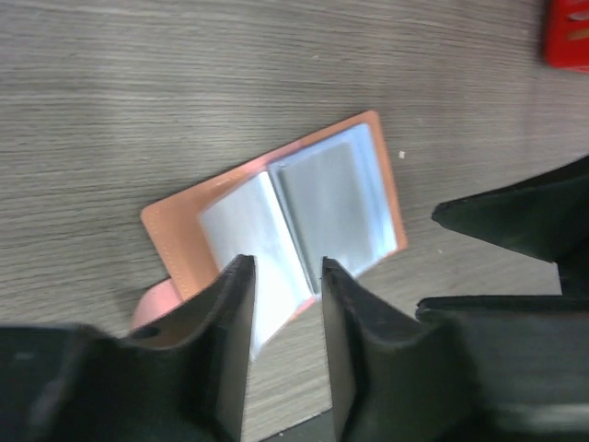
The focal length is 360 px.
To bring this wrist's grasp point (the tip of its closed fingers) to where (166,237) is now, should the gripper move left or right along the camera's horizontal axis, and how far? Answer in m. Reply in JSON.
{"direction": "left", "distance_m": 0.065}

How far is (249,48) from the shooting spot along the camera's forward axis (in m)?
0.194

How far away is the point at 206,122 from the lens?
0.623ft

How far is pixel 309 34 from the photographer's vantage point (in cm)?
21.0

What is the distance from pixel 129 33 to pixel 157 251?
0.106 m

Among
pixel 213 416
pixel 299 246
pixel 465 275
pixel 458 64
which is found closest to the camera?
pixel 213 416

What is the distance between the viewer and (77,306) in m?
0.175

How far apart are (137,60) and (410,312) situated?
264mm

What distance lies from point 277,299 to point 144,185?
0.340 ft

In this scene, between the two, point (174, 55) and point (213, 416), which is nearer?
point (213, 416)

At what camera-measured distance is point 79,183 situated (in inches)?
6.54

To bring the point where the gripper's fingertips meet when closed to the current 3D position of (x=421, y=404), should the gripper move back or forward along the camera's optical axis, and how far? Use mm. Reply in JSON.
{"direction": "back", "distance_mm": 100}

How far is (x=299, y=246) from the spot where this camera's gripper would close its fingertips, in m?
0.078

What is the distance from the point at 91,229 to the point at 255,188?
86mm

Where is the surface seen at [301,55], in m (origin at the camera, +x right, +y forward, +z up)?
(0.003, 0.210, 0.097)

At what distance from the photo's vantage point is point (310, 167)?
0.721ft

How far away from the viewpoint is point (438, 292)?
0.315m

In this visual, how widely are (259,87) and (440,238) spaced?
196 mm

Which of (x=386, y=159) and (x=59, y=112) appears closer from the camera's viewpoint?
(x=59, y=112)

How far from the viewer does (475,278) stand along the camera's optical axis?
1.114 ft

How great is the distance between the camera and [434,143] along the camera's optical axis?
0.278m

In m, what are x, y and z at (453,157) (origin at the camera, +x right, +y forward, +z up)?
(0.128, 0.292, 0.053)

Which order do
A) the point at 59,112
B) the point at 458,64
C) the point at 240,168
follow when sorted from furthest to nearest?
the point at 458,64, the point at 240,168, the point at 59,112

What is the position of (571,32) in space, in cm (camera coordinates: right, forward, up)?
(23.0, 29.9, 15.9)

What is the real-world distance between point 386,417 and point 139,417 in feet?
0.133

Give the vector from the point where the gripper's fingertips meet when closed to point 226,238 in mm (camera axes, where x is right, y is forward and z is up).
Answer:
(-35, 55, 9)

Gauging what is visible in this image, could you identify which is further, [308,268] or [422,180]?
[422,180]
